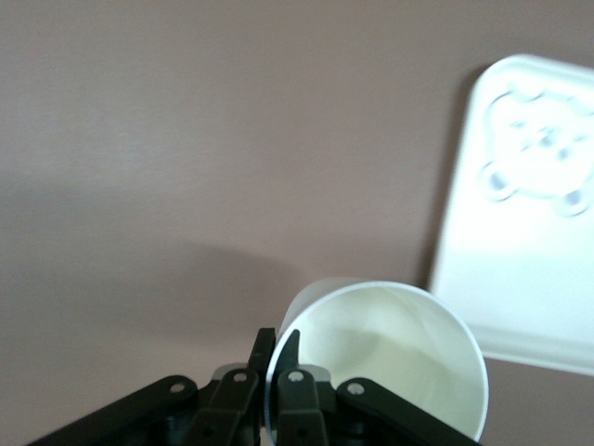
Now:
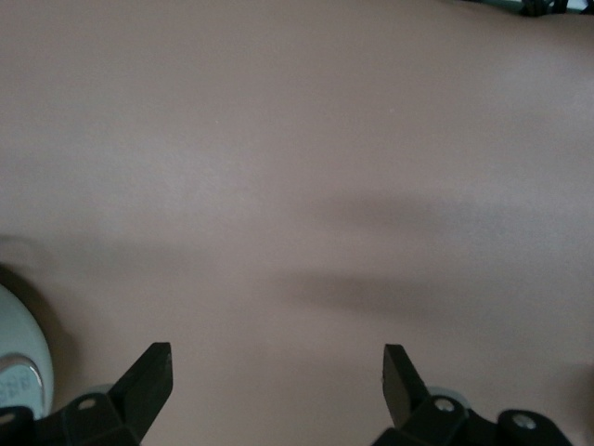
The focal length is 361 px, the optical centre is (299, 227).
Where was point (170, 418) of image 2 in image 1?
out of view
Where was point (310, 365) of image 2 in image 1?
[12, 189]
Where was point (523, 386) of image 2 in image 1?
[330, 239]
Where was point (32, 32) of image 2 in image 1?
out of view
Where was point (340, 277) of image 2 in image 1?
[57, 54]
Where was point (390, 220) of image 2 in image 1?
out of view
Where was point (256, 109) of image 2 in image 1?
out of view
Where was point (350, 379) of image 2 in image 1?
[73, 214]
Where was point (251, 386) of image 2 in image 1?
out of view
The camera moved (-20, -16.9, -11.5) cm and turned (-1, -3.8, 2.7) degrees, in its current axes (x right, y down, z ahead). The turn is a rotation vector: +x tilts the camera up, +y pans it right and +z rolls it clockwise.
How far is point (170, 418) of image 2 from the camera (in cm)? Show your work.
Same point in image 1: out of view, so can't triangulate
Depth by eye ≈ 38.9 cm
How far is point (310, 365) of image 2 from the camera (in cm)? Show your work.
Same point in image 1: (12, 189)
Lens distortion: small
Without the rotation = (12, 189) rotated by (1, 3.8, -2.7) degrees = (47, 197)
Disparity in x = 47 - 310 = -263 px
Pixels from centre = 47 - 299 = -252 px
Depth = (focal length × move right - pixels from centre × move ahead) / disparity = (361 × (-20) - (-252) × (-11.5)) / (-263) = (-7220 - 2898) / (-263) = -10118 / (-263) = 38.5 cm
